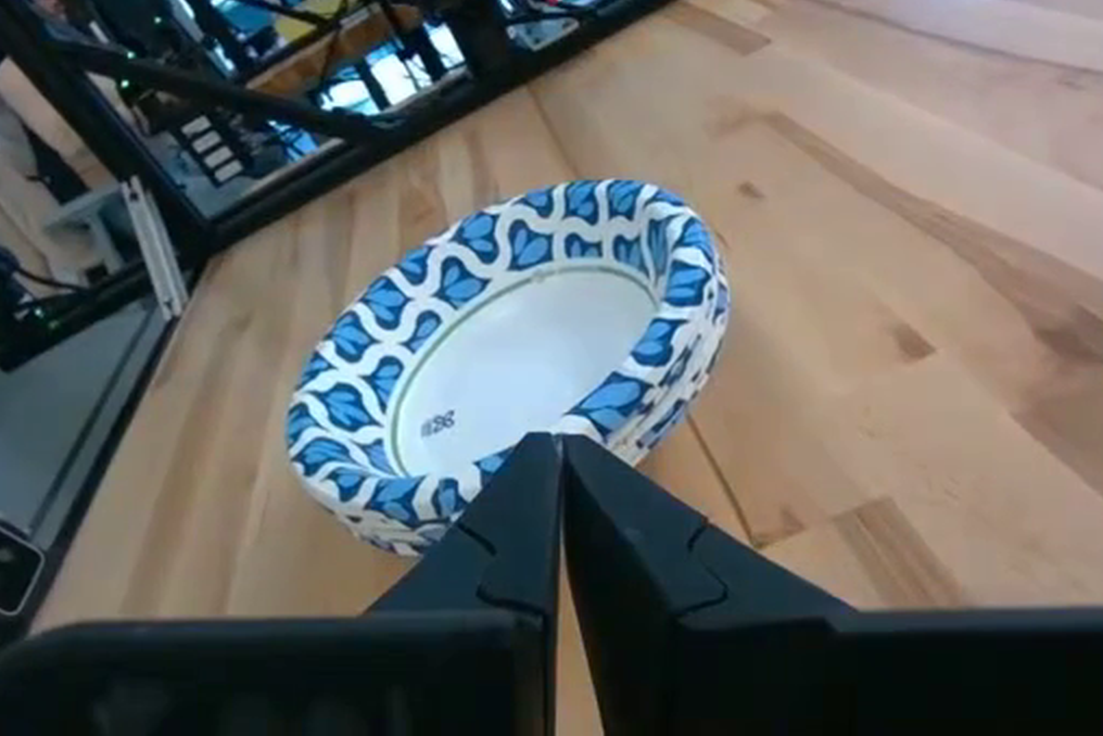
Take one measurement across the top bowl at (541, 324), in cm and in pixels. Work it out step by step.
True span: about 17.5 cm
Edge pixels: (289, 447), (722, 268)
Span in pixels = sqrt((722 - 289)^2 + (447 - 268)^2) = 469 px
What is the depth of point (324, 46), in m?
1.678
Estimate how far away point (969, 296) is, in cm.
25.6
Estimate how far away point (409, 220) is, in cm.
57.0
